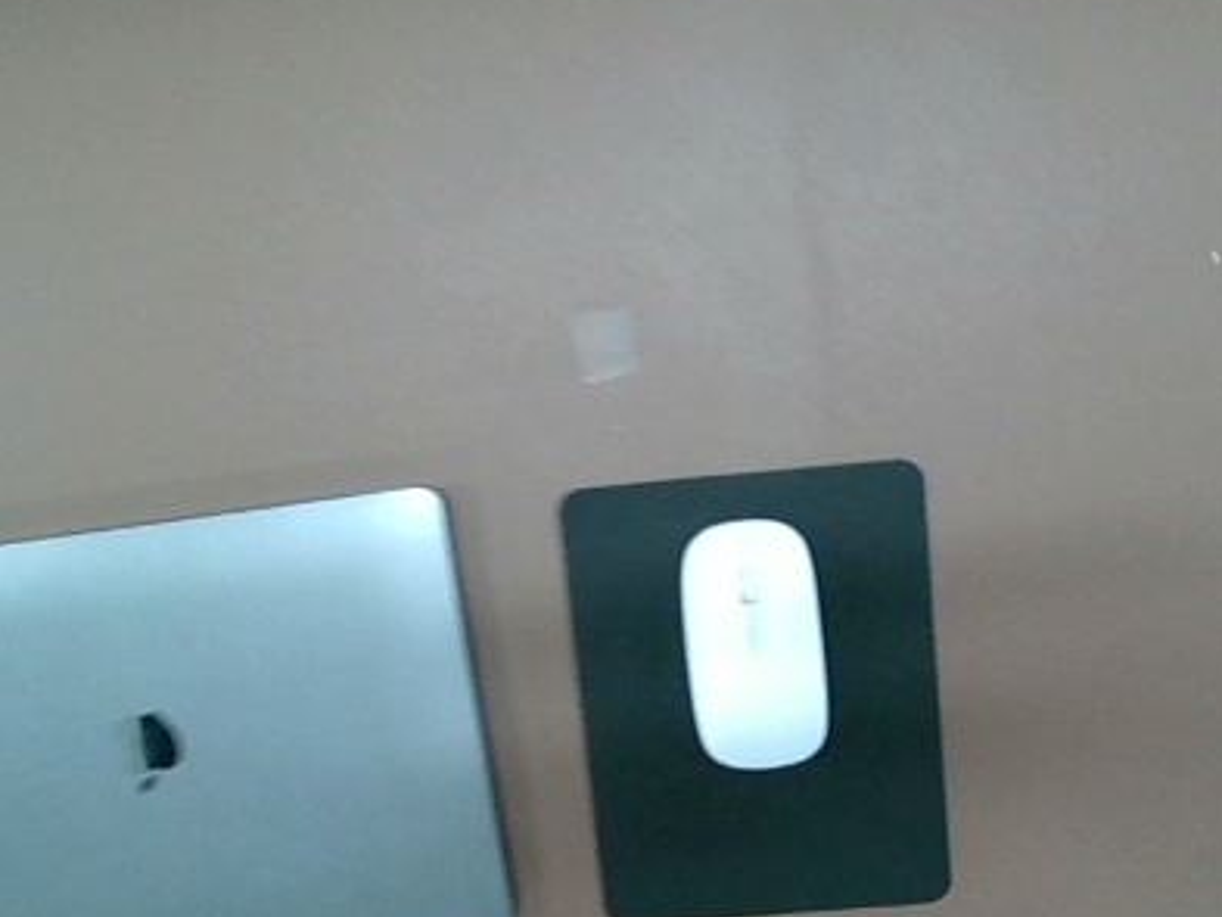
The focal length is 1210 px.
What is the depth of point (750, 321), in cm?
52.4
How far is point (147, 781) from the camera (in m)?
0.555
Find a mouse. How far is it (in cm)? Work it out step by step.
Pixel: (750, 626)
Edges: (741, 519), (766, 770)
Span in pixels = sqrt((766 - 741)**2 + (770 - 519)**2) = 252 px
True span ~ 11.6 cm
Depth = focal length * true span / span in pixels = 1210 * 11.6 / 252 = 55.7 cm
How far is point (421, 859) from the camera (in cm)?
55.7
